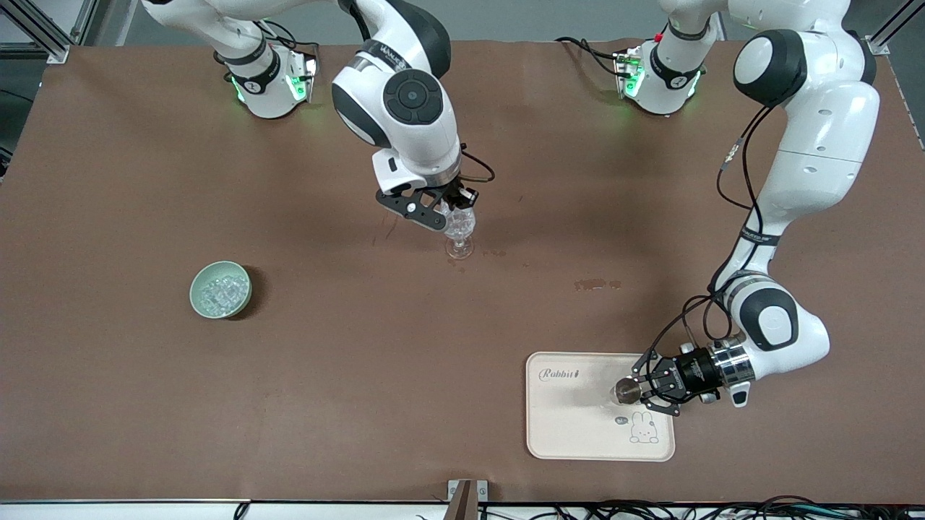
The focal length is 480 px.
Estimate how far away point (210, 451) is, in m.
1.000
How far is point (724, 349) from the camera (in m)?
0.837
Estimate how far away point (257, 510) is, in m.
0.969
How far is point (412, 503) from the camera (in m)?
0.967
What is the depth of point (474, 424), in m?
1.010
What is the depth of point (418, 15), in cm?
59.6
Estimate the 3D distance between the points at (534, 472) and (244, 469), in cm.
59.9
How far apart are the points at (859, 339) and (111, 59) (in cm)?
206.1
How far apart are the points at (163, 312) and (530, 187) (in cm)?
92.6
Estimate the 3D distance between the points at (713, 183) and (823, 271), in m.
0.319
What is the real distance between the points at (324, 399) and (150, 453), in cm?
37.4
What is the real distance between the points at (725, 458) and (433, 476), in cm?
60.0
